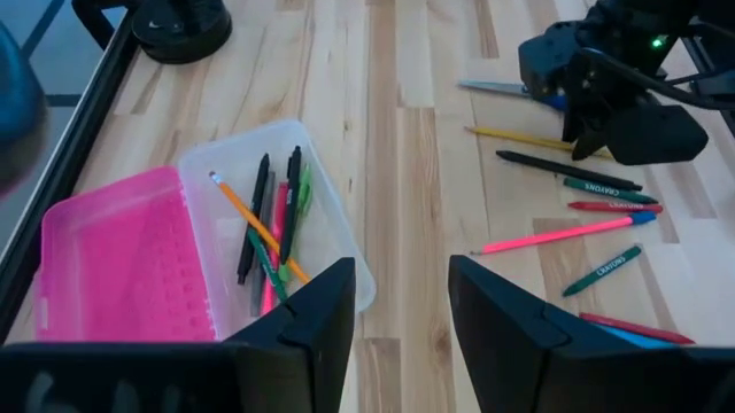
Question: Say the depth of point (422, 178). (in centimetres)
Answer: 39.2 cm.

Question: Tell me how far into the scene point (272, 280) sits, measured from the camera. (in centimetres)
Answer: 32.9 cm.

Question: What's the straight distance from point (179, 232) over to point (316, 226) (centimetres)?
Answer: 13.8 cm.

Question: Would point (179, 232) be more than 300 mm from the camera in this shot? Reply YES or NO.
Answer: YES.

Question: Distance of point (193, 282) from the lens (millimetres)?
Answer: 347 mm.

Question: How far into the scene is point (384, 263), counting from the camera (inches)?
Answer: 13.8 in.

